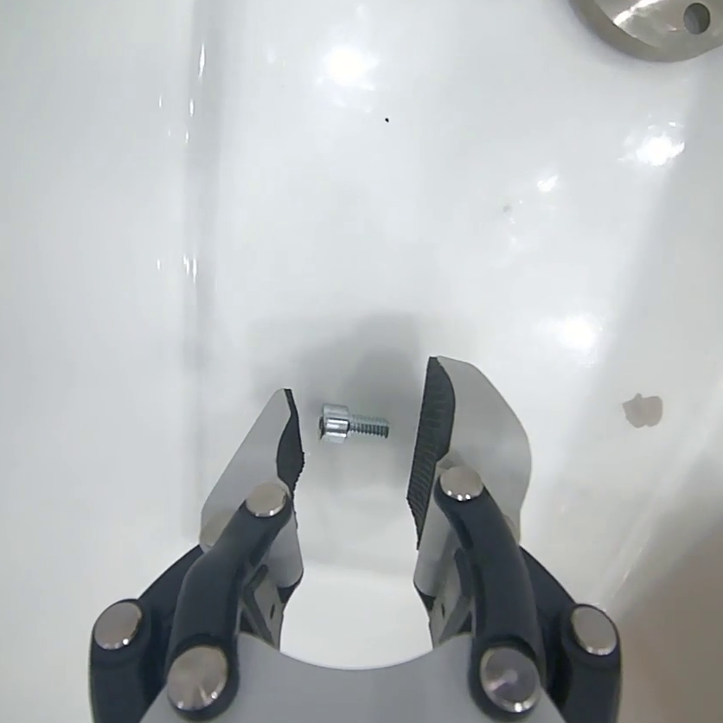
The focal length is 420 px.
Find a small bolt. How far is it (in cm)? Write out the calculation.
Pixel: (340, 423)
Edges: (319, 422), (388, 430)
Apparent size = sqrt((388 - 319)**2 + (430 - 422)**2) = 69 px
Physical size ~ 2.3 cm
Depth = focal length * physical size / apparent size = 420 * 2.3 / 69 = 14.0 cm
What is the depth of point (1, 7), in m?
0.101
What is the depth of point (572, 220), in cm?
12.1
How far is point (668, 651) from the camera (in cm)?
18.0
